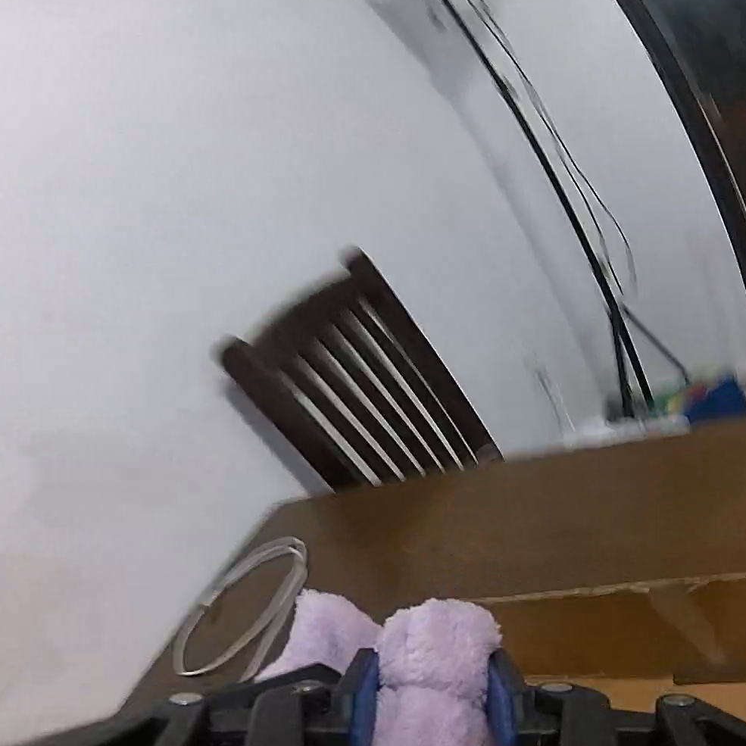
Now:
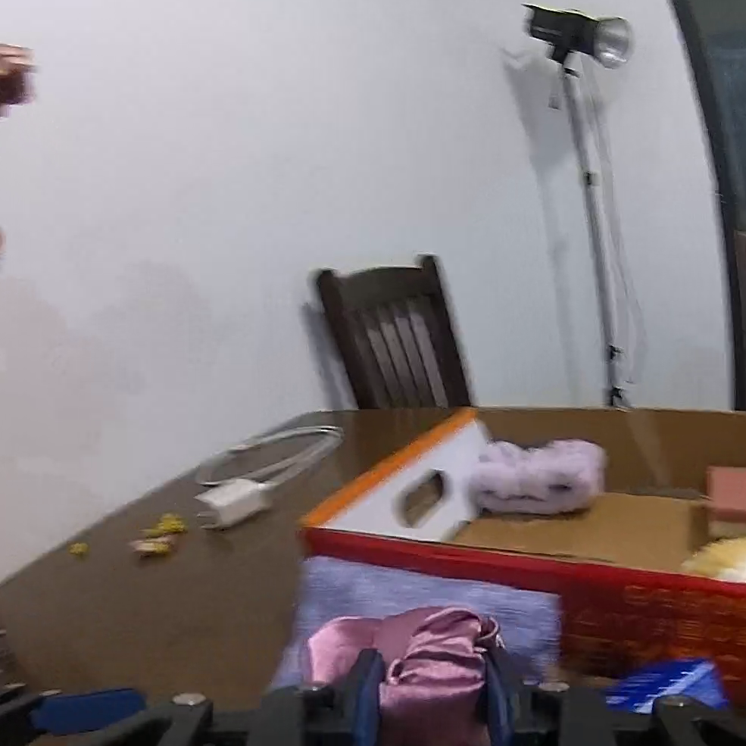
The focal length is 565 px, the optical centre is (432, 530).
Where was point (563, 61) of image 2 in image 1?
out of view
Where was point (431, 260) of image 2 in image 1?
[358, 252]
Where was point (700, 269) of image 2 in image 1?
[664, 147]
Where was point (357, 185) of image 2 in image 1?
[236, 212]
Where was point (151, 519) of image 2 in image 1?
hidden
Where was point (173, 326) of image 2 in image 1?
[82, 496]
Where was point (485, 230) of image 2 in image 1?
[411, 187]
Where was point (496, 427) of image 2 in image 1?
hidden
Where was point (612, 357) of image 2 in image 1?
[601, 273]
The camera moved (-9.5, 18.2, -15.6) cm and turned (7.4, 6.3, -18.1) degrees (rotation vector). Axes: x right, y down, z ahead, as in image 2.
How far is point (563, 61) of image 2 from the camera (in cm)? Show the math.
In image 1: out of view, so can't triangulate
Depth by eye ≈ 123.5 cm
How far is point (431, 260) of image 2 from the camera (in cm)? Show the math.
In image 1: (358, 252)
Lens distortion: too large to triangulate
Depth by eye ≈ 113.6 cm
